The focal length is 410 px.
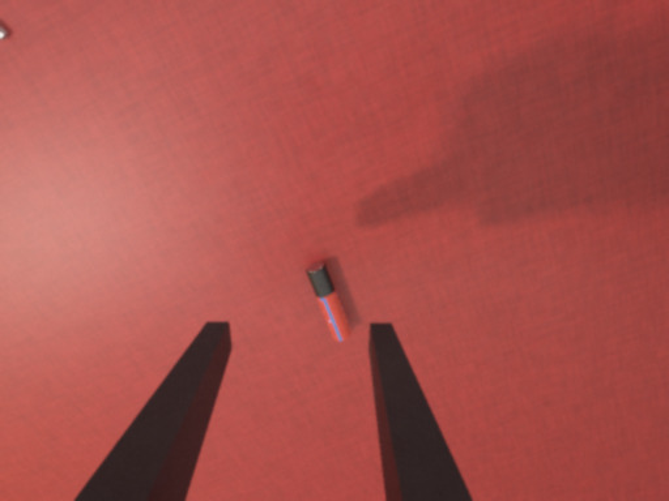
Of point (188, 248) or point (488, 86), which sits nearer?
point (488, 86)

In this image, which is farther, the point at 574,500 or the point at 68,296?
the point at 574,500

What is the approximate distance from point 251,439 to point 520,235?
20.1 cm

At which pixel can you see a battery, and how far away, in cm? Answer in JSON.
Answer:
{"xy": [328, 300], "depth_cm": 20.7}

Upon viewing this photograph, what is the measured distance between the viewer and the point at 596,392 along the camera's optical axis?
0.25 meters

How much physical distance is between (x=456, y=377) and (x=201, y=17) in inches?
8.95

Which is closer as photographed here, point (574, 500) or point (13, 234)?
point (13, 234)

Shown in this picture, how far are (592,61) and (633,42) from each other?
0.058 feet

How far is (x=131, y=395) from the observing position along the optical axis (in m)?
0.24

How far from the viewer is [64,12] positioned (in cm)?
16.2

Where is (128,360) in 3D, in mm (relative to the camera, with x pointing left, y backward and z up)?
(117, -230, -63)

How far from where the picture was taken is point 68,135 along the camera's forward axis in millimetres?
181

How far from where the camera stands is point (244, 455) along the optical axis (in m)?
0.26

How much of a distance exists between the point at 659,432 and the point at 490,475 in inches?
4.46

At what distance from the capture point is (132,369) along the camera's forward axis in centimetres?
23.2

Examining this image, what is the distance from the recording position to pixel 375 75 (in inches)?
6.91

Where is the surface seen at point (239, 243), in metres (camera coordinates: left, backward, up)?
(0.048, -0.204, 0.004)

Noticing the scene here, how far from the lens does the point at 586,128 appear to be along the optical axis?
18.8 centimetres
